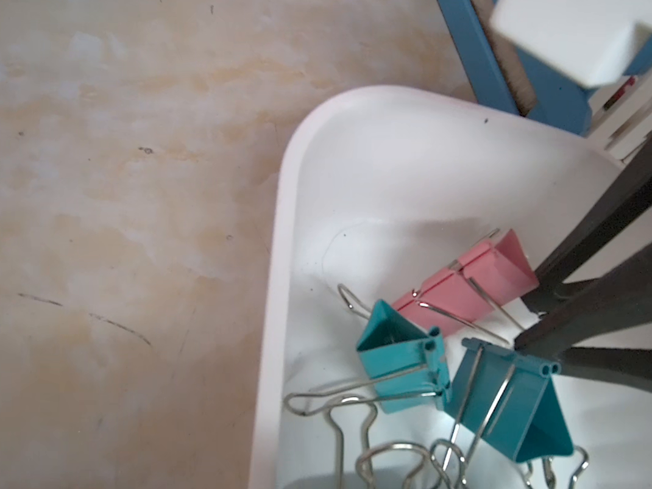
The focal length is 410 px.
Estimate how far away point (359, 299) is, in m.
0.186
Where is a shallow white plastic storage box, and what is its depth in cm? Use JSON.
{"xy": [410, 171], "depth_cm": 18.0}
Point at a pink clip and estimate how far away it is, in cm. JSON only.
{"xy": [495, 265], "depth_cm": 15.1}
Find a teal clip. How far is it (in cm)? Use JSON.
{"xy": [503, 387], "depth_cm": 14.4}
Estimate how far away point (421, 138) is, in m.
0.165
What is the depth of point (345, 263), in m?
0.189
